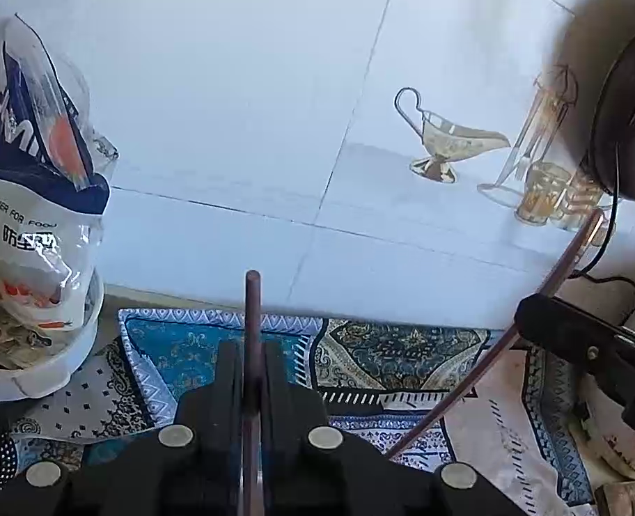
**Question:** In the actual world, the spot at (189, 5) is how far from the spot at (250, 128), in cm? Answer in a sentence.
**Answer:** The distance from the spot at (189, 5) to the spot at (250, 128) is 12.0cm.

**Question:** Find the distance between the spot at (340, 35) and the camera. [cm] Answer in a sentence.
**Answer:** The depth of the spot at (340, 35) is 31.6cm.

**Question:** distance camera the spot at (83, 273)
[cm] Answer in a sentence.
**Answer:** Along the camera's viewing axis, the spot at (83, 273) is 30.3cm out.

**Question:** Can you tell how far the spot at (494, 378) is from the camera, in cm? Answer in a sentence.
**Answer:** In this image, the depth of the spot at (494, 378) is roughly 57.8cm.

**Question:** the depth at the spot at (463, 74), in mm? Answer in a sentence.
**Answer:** The spot at (463, 74) lies at roughly 346mm from the camera.

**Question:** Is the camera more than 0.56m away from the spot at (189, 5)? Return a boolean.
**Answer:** False

